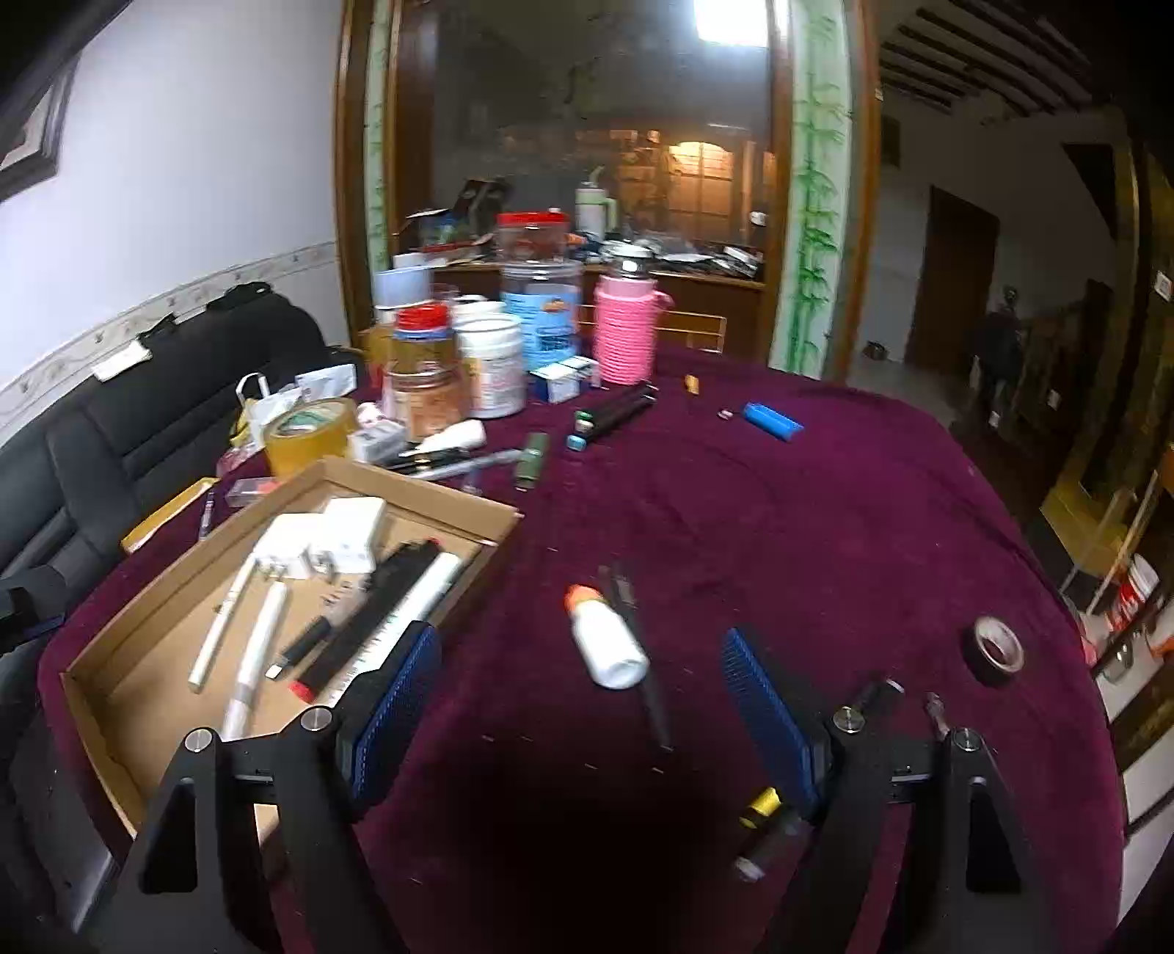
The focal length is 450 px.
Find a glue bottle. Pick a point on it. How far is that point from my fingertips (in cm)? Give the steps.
Where the fingertips would meet: at (583, 631), depth ≈ 12.9 cm
Glue bottle: at (617, 664), depth ≈ 21.6 cm
Ahead = object depth − fingertip depth = 21.6 − 12.9 = 8.7 cm
Right of the fingertips ≈ 1.8 cm
Down from the fingertips ≈ 4.3 cm
Straight-line distance = √(ahead² + right² + down²) = √(8.7² + 1.8² + 4.3²) = 9.9 cm
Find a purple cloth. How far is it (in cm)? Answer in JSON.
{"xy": [536, 823], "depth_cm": 16.5}
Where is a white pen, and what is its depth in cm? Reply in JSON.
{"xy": [218, 627], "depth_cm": 22.3}
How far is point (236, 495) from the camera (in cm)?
34.6
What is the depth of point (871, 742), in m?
0.06
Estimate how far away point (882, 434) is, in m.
0.51
